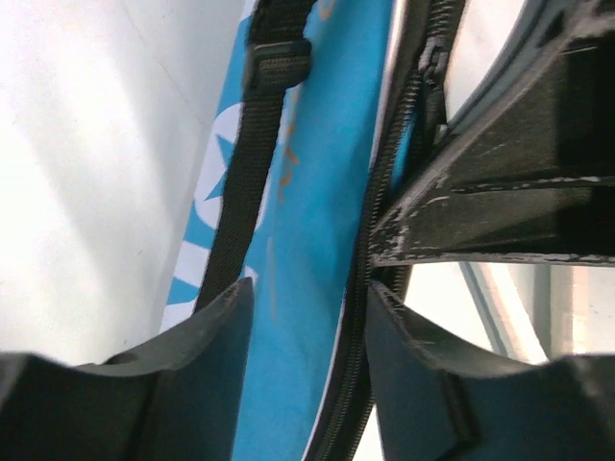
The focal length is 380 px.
Estimate how far from the lens the point at (213, 325) is.
(A) 47 mm
(B) 95 mm
B
distance from camera to the point at (302, 87)?
(A) 57 mm
(B) 36 mm
(C) 143 mm
(D) 90 mm
C
What distance is there between the point at (302, 87) and the point at (213, 325)?
(A) 94 mm
(B) 183 mm
A
I'd like the distance from the camera to the point at (460, 238).
(A) 120 mm
(B) 70 mm
(C) 41 mm
A
Which is further into the scene, the point at (564, 330) or the point at (514, 399)?
(A) the point at (514, 399)
(B) the point at (564, 330)
B
Can you tell how far the point at (220, 113) is from the camera?
(A) 161 mm
(B) 90 mm
(C) 285 mm
(D) 507 mm
C
